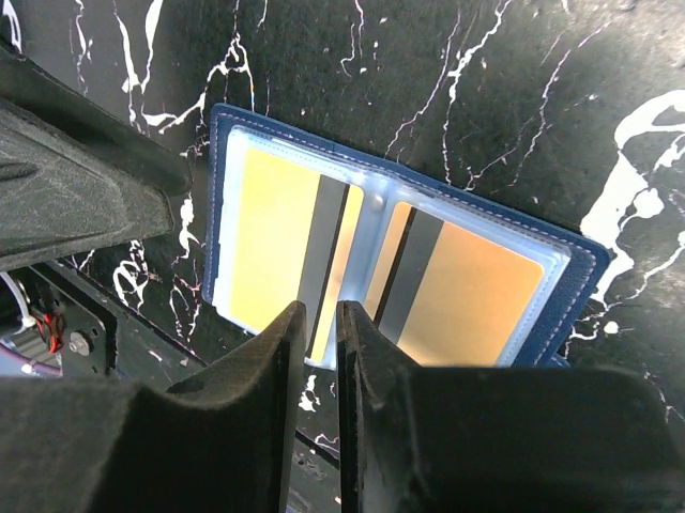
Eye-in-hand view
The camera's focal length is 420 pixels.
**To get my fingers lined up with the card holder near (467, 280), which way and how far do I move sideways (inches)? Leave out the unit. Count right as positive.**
2.0

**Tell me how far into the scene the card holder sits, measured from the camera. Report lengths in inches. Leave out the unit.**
5.7

